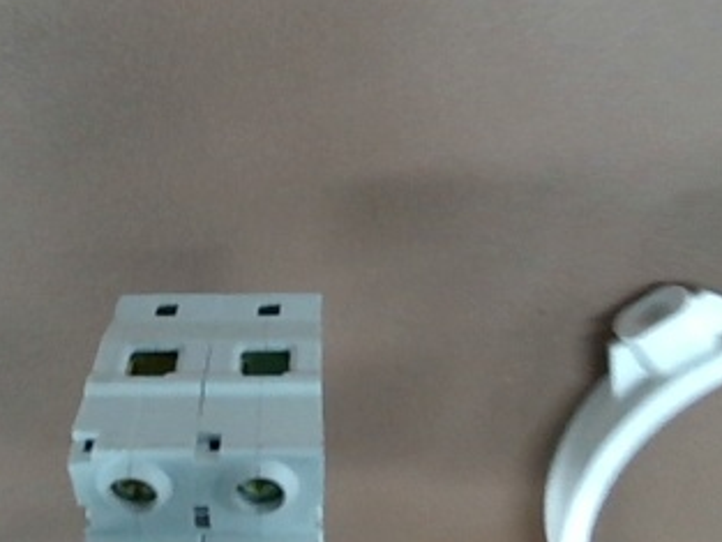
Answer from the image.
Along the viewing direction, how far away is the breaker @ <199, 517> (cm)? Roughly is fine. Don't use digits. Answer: thirteen centimetres
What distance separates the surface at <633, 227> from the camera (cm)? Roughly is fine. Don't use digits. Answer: twenty-one centimetres
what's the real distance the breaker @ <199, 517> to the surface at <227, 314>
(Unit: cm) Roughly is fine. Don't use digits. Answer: four centimetres
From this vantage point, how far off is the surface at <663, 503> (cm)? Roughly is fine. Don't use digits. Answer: twenty-four centimetres
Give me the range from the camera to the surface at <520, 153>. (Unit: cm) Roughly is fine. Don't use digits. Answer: twenty-one centimetres
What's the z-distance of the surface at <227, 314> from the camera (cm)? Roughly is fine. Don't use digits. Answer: sixteen centimetres
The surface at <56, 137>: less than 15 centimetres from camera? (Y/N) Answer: N
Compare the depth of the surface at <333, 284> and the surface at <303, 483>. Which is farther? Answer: the surface at <333, 284>
